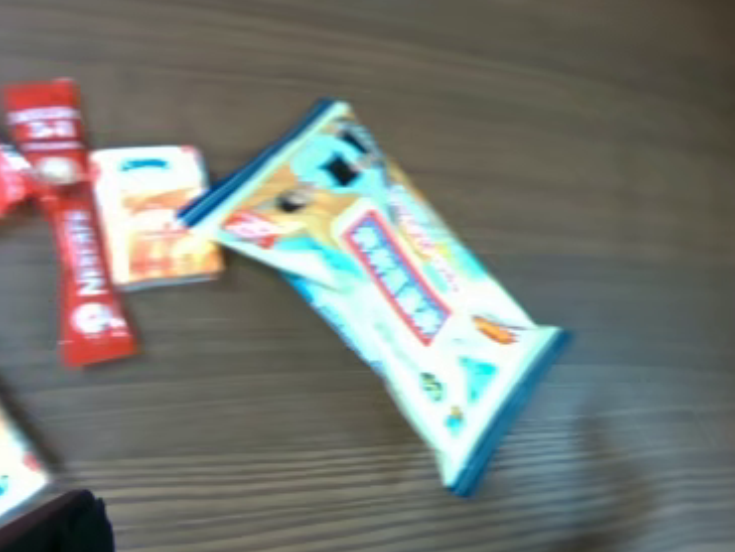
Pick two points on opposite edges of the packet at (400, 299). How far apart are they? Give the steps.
True size ≈ 21.7 cm
Opposite edges: (259, 157), (515, 414)
Size in the image = √((515 - 259)² + (414 - 157)²) = 363 px
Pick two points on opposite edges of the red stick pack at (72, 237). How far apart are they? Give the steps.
True size ≈ 15.5 cm
Opposite edges: (38, 83), (101, 362)
Size in the image = √((101 - 38)² + (362 - 83)²) = 286 px
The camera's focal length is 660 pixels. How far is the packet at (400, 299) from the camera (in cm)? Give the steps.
Depth = focal length × true size / size in the image = 660 × 21.7 / 363 = 39.5 cm
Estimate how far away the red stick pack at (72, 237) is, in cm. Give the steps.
Depth = focal length × true size / size in the image = 660 × 15.5 / 286 = 35.8 cm
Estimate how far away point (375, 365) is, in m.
0.408
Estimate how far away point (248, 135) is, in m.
0.403
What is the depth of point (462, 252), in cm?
43.2
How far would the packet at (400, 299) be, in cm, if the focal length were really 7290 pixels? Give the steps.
Depth = focal length × true size / size in the image = 7290 × 21.7 / 363 = 435.8 cm
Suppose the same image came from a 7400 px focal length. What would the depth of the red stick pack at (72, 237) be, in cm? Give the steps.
Depth = focal length × true size / size in the image = 7400 × 15.5 / 286 = 401.0 cm
